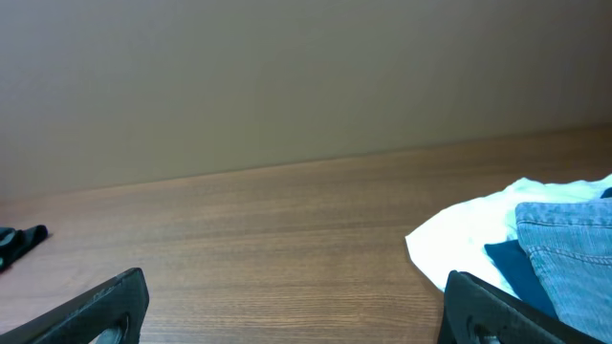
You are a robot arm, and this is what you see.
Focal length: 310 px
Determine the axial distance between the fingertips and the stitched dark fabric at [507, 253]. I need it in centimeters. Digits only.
17.2

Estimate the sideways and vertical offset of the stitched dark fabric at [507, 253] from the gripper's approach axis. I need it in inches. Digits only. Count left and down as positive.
-7.9, 5.1

